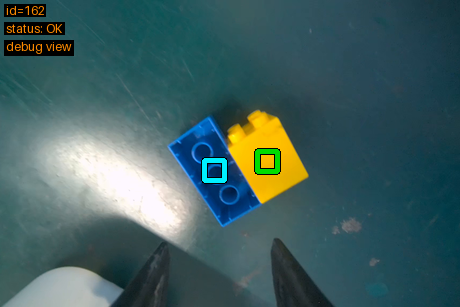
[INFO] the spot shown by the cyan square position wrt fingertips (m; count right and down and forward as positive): 0.00, -0.02, 0.04
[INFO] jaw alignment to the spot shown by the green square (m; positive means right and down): 0.03, -0.04
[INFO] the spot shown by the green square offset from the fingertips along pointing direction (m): 0.03
